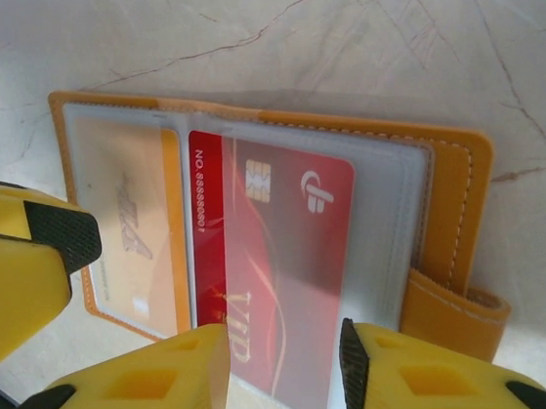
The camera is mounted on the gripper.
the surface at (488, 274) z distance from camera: 3.8 in
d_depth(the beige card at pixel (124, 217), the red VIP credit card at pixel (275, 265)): 1.4 in
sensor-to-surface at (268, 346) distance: 4.8 in
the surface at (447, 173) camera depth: 3.4 in
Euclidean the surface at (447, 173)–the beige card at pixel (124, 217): 4.5 in
